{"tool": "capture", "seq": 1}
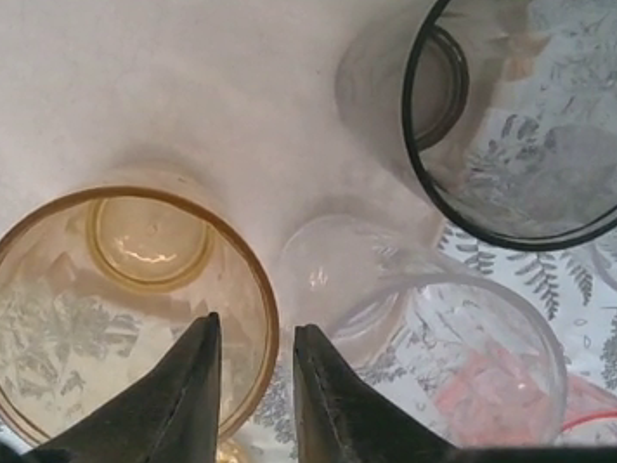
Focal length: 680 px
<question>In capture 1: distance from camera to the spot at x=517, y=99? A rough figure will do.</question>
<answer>Maybe 332 mm.</answer>
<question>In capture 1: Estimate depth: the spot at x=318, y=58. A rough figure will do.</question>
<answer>Close to 310 mm.</answer>
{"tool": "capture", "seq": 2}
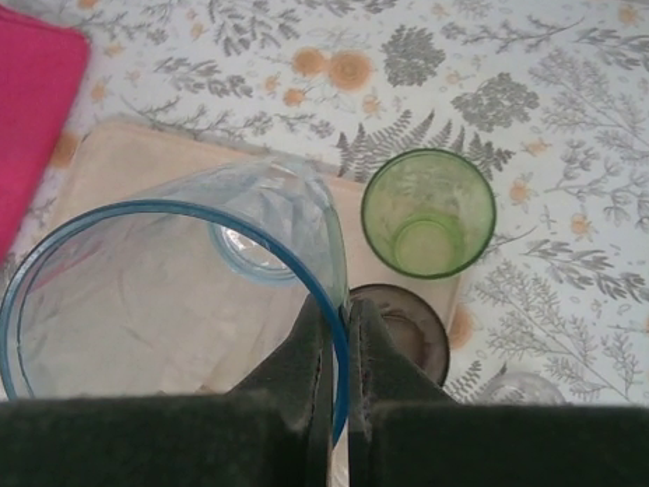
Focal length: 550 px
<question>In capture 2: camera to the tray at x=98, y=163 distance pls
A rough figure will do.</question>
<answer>Approximately 540 mm.</answer>
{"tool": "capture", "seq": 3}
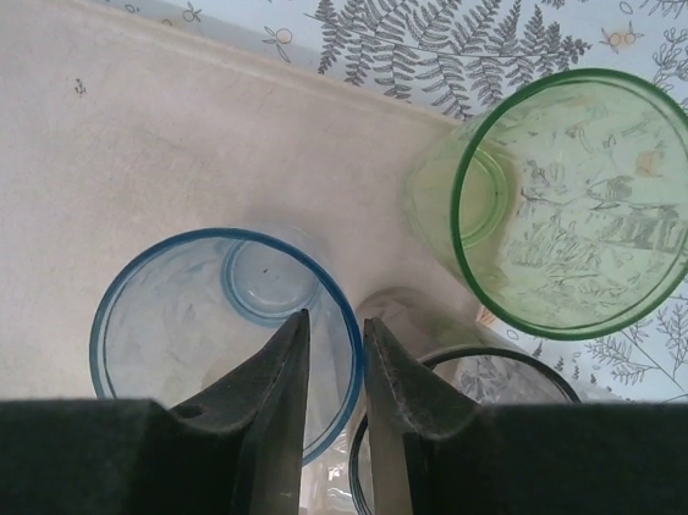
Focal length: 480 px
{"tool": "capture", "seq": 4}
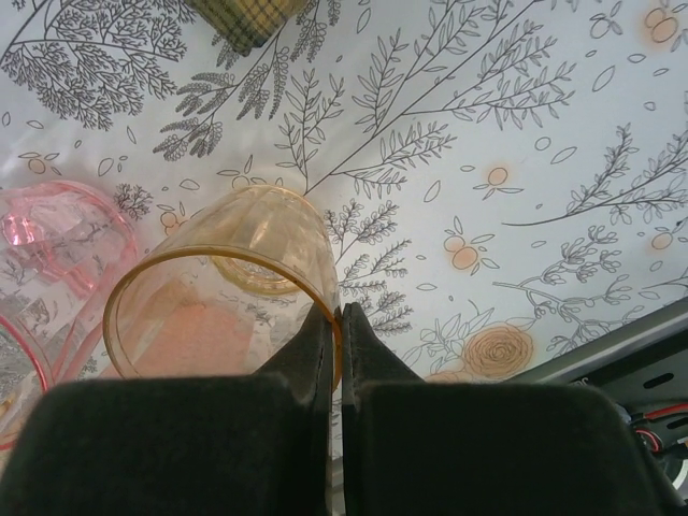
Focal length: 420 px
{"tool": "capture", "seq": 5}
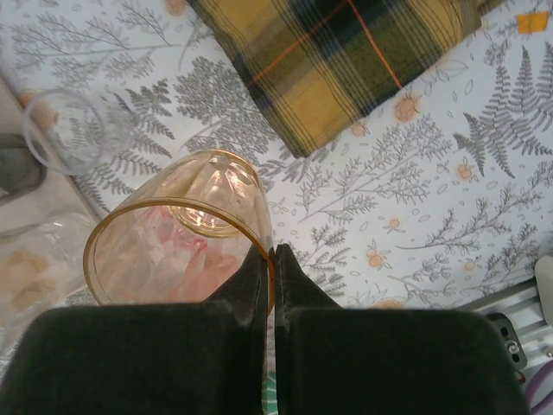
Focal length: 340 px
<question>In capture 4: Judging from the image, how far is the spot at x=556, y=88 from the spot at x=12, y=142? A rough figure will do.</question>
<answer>They're about 236 mm apart.</answer>
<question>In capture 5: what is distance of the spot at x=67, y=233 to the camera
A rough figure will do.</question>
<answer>Depth: 350 mm.</answer>
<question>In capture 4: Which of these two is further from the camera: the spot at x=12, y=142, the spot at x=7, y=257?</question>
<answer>The spot at x=12, y=142 lies farther out.</answer>
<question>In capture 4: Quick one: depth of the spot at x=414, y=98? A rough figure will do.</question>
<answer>174 mm.</answer>
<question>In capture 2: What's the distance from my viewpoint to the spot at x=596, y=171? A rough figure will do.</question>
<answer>460 mm or so.</answer>
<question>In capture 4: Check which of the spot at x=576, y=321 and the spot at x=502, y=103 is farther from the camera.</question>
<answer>The spot at x=576, y=321 is the more distant one.</answer>
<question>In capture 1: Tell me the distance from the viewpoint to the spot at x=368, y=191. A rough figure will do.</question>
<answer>328 mm.</answer>
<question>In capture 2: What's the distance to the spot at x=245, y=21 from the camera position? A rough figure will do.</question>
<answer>544 mm.</answer>
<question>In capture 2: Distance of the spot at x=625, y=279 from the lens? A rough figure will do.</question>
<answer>Roughly 441 mm from the viewpoint.</answer>
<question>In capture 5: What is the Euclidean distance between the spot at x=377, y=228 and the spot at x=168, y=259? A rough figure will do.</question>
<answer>Just about 220 mm.</answer>
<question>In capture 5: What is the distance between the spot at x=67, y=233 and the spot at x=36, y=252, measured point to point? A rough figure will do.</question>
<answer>44 mm or so.</answer>
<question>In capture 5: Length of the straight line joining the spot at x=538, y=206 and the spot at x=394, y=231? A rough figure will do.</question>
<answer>Roughly 135 mm in a straight line.</answer>
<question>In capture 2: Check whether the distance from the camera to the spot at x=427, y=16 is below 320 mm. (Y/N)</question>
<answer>N</answer>
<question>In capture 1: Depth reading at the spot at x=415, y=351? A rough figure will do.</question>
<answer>The camera is 354 mm from the spot at x=415, y=351.</answer>
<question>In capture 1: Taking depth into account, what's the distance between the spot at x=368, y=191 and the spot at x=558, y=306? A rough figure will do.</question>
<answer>It comes to 123 mm.</answer>
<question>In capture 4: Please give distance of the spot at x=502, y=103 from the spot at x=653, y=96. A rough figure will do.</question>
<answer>I'd say 61 mm.</answer>
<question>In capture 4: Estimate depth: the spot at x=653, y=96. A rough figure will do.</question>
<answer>It's 171 mm away.</answer>
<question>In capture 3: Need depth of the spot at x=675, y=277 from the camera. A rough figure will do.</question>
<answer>152 mm, roughly.</answer>
